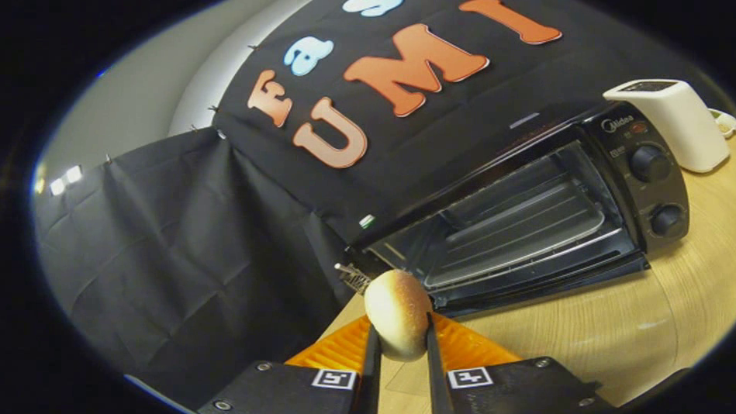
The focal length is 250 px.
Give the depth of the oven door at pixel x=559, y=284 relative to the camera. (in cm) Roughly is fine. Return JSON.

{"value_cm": 20}

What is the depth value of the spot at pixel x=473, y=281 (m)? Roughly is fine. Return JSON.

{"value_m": 0.29}

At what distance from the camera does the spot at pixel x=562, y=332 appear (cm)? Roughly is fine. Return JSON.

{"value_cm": 16}

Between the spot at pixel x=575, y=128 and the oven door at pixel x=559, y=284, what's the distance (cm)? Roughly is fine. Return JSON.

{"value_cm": 19}

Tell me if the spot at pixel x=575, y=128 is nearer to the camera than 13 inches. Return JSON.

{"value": true}

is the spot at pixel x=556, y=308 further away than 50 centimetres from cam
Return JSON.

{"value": false}

